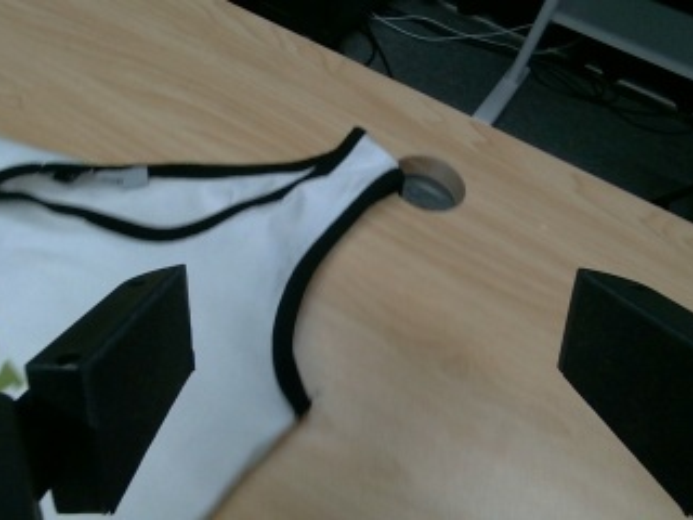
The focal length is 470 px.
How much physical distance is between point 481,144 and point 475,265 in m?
0.110

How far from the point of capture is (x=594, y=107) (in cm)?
170.9

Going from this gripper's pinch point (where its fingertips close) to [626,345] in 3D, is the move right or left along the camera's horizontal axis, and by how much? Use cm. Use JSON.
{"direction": "right", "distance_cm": 4.2}

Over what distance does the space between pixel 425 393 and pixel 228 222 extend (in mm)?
132

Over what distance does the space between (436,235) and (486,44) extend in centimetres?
184.4

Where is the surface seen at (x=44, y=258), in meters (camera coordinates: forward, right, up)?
(0.222, -0.146, 0.001)

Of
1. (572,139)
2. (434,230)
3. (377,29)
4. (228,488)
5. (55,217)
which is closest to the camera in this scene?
(228,488)

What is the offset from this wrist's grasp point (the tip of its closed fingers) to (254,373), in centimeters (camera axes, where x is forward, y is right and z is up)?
(8.8, -4.5, -4.2)

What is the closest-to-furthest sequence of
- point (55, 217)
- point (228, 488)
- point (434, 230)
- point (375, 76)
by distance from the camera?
point (228, 488), point (55, 217), point (434, 230), point (375, 76)

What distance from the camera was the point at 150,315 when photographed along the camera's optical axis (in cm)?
7.6

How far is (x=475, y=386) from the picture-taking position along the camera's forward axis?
0.744ft

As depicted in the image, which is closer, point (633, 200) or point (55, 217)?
point (55, 217)

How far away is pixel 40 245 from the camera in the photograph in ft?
0.739

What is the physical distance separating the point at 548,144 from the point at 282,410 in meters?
1.575

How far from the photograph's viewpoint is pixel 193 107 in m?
0.307

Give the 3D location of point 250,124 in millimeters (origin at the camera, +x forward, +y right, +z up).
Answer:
(306, -63, 89)

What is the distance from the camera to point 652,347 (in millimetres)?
75

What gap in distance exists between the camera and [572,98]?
1.724m

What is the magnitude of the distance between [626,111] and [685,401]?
2.004m

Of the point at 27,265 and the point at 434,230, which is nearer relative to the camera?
the point at 27,265

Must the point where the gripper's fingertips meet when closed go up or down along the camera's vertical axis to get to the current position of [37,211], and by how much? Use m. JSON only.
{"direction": "up", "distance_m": 0.031}

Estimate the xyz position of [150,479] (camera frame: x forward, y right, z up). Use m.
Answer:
(0.176, -0.074, -0.084)

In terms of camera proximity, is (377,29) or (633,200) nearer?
(633,200)

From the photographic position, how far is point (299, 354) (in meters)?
0.221

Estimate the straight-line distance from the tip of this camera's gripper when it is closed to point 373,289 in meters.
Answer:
0.136

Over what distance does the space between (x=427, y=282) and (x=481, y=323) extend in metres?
0.035

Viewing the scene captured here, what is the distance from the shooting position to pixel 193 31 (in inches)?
14.06
